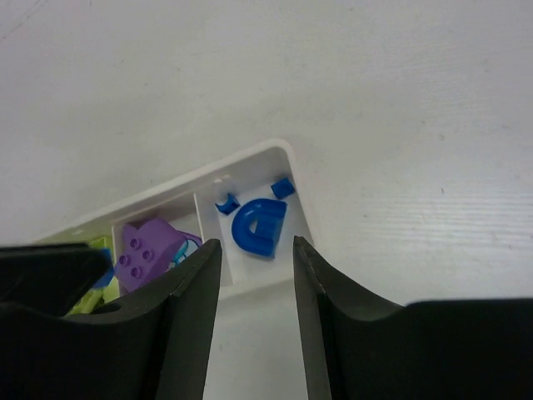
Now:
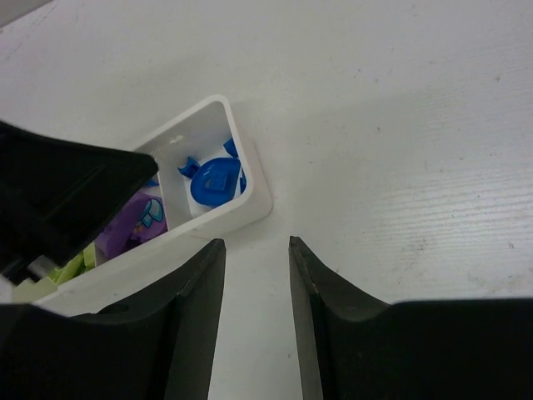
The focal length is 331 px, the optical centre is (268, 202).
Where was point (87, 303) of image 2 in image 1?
hidden
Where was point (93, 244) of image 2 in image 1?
[116, 282]
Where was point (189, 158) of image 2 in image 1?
[229, 195]
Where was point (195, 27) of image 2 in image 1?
[233, 41]
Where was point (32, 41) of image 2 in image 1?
[34, 23]
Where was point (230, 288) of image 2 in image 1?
[269, 342]
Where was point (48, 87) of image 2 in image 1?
[54, 80]
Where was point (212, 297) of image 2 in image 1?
on the gripper
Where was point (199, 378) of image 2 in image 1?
on the gripper
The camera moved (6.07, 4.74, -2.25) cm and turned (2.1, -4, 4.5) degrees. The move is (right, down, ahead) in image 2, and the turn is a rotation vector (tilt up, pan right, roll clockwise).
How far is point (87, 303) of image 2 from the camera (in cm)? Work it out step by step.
Match in image 1: hidden, so can't triangulate
Depth by eye: about 34.6 cm
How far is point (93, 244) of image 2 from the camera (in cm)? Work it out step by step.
Match in image 1: (116, 282)
Lens distortion: small
Without the rotation = (116, 282) rotated by (-2.1, 4, -4.5) degrees = (149, 303)
Disparity in y = 303 - 244 = 59 px
Pixels from centre = 303 - 202 = 101 px
Depth = (focal length * move down - pixels from centre * move ahead) / disparity = (331 * 4.74 - 101 * (-2.25)) / 59 = (1568.94 - (-227.25)) / 59 = 1796.19 / 59 = 30.4 cm
